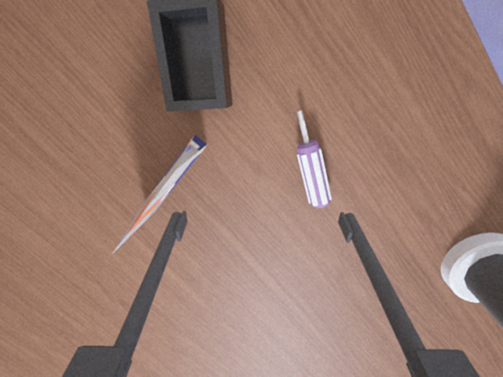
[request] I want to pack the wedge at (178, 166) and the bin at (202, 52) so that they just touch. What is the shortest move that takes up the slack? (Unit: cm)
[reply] 2.9
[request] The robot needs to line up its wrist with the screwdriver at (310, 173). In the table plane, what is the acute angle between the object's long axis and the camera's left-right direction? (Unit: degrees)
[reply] 73
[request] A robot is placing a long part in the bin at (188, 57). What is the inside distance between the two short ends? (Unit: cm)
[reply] 7.3
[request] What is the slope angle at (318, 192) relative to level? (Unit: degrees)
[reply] 7
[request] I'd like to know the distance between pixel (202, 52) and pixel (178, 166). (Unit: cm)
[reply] 12.2
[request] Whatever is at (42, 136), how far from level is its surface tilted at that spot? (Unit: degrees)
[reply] 0
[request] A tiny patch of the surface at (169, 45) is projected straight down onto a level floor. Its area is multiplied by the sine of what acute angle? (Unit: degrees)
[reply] 0
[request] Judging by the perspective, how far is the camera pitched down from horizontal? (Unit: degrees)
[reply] 67
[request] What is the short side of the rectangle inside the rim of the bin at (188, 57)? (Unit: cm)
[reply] 4.2
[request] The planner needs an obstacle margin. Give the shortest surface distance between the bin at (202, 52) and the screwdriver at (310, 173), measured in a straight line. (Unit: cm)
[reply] 6.8
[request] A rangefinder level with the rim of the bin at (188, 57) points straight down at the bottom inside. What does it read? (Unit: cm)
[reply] 2.5
